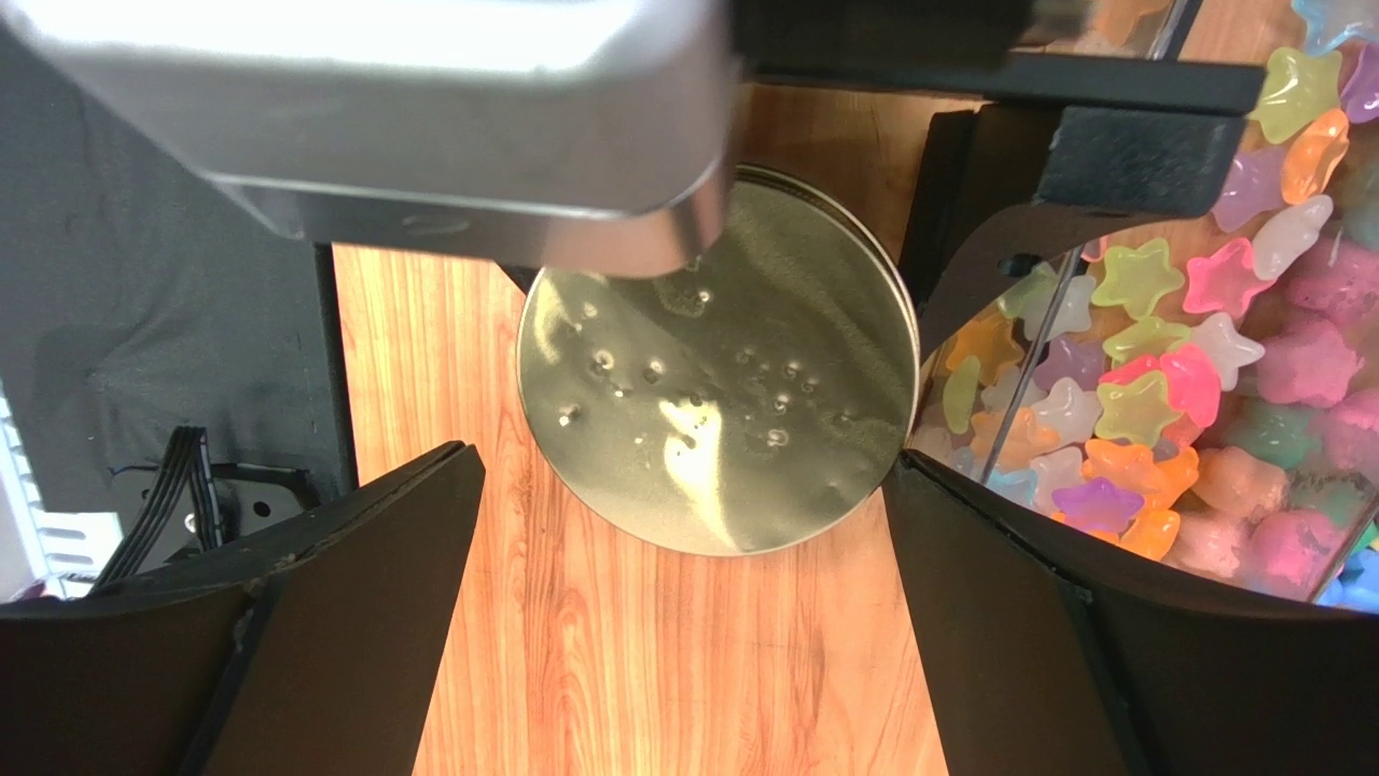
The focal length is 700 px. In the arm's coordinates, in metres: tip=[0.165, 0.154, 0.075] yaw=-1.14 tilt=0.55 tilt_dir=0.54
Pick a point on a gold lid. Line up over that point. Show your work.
Gold lid: pixel (720, 375)
Spot straight below the gripper: (677, 466)
Error right in the image ≈ 0.009 m
Error up in the image ≈ 0.021 m
Image right, in the arm's axes = (cos(yaw), sin(yaw)) = (cos(-1.14), sin(-1.14)) = (0.418, -0.909)
Image up, in the arm's axes = (-sin(yaw), cos(yaw)) = (0.909, 0.418)
Move = error right × image right + error up × image up = 0.009 × (0.418, -0.909) + 0.021 × (0.909, 0.418) = (0.023, 0.001) m
Goal = tip + move = (0.165, 0.154) + (0.023, 0.001) = (0.188, 0.155) m
Distance to move = √(0.023² + 0.001²) = 0.023 m
Lined up before the move (within 0.02 m)? 0.023 ≥ 0.02, so no
